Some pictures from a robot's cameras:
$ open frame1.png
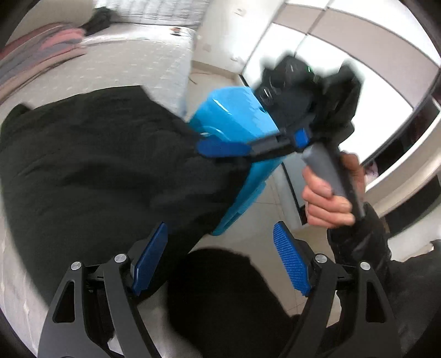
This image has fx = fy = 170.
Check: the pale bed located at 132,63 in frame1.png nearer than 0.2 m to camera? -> no
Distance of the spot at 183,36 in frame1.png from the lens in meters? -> 0.976 m
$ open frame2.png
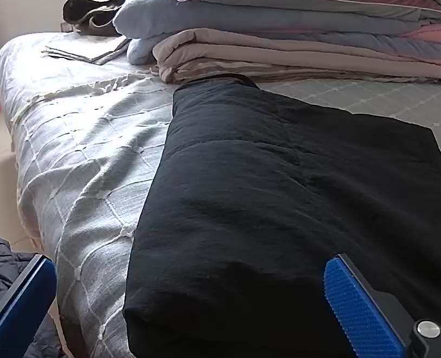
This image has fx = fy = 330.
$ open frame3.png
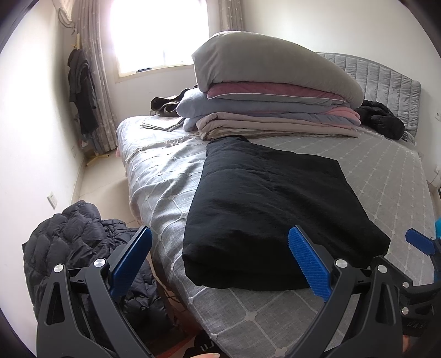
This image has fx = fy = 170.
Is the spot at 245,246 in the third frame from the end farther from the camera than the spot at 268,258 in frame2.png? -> yes
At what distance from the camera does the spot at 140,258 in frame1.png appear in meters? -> 0.073 m
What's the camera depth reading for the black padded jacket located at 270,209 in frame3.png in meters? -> 0.199 m
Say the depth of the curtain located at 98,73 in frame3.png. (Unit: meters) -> 1.287 m
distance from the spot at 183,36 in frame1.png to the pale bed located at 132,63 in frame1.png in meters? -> 0.866 m
